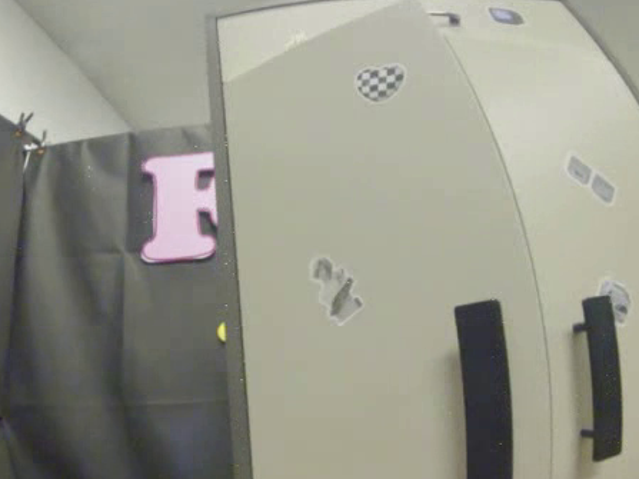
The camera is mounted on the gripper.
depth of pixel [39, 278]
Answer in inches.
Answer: about 38.5 inches
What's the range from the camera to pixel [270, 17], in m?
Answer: about 0.585 meters
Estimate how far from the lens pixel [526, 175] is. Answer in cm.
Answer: about 41.3 centimeters
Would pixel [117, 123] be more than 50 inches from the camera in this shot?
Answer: yes
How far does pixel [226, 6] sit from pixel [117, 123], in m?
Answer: about 1.189 meters
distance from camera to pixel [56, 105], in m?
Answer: about 1.963 meters
